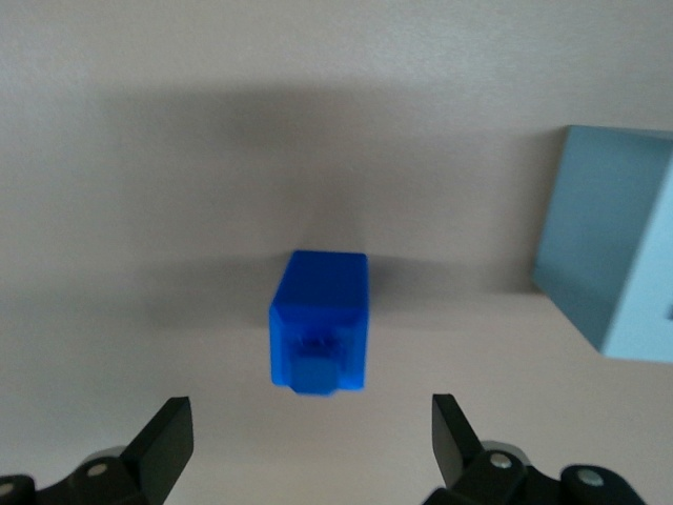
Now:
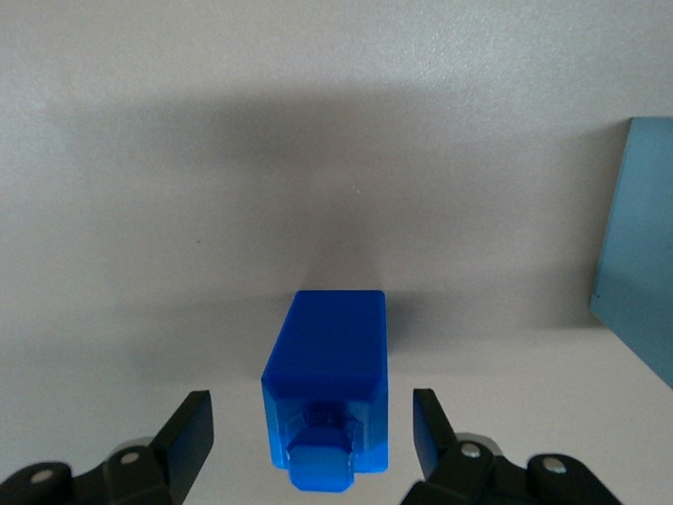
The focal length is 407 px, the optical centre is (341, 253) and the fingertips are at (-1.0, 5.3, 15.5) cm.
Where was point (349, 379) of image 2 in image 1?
[339, 311]
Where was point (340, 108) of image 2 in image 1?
[341, 99]
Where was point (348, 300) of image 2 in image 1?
[337, 259]
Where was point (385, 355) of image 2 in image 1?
[367, 298]
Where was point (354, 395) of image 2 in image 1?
[343, 323]
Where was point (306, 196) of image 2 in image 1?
[306, 171]
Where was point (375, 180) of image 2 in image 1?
[366, 161]
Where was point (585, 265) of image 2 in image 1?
[528, 243]
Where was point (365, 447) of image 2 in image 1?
[347, 367]
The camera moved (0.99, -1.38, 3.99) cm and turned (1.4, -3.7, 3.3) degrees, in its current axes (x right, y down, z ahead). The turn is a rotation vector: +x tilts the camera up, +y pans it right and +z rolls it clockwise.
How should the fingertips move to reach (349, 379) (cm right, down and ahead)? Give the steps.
In image 1: (339, 311)
Lens distortion: small
Without the rotation = (339, 311) rotated by (-1.4, 3.7, -3.3) degrees = (369, 321)
Disparity in y = 321 − 379 = -58 px
Pixels from centre = 321 − 253 = 68 px
Depth = (focal length × move down − pixels from centre × move ahead) ÷ disparity = (407 × (-1.38) − 68 × 3.99) ÷ (-58) = (-561.66 − 271.32) ÷ (-58) = -832.98 ÷ (-58) = 14.4 cm
Right of the camera = (x − centre x) × depth ÷ focal length = (349 − 341) × 14.4 ÷ 407 = 0.3 cm
Down from the camera = (y − centre y) × depth ÷ focal length = (379 − 253) × 14.4 ÷ 407 = 4.5 cm
From the fingertips = (right, down, depth) − fingertips = (0.3, 4.5, 14.4) − (-1.0, 5.3, 15.5) = (1.3, -0.8, -1.1) cm
Between the fingers? yes
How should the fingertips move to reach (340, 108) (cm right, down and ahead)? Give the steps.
In image 1: (341, 99)
Lens distortion: small
Without the rotation = (341, 99) rotated by (-1.4, 3.7, -3.3) degrees = (359, 110)
Disparity in x = 359 − 340 = 19 px
Pixels from centre = 359 − 341 = 18 px
Depth = (focal length × move right − pixels from centre × move ahead) ÷ disparity = (407 × 0.99 − 18 × 3.99) ÷ 19 = (402.93 − 71.82) ÷ 19 = 331.11 ÷ 19 = 17.4 cm
Right of the camera = (x − centre x) × depth ÷ focal length = (340 − 341) × 17.4 ÷ 407 = 0.0 cm
Down from the camera = (y − centre y) × depth ÷ focal length = (108 − 253) × 17.4 ÷ 407 = -6.2 cm
From the fingertips = (right, down, depth) − fingertips = (0.0, -6.2, 17.4) − (-1.0, 5.3, 15.5) = (1.0, -11.5, 1.9) cm
Between the fingers? no
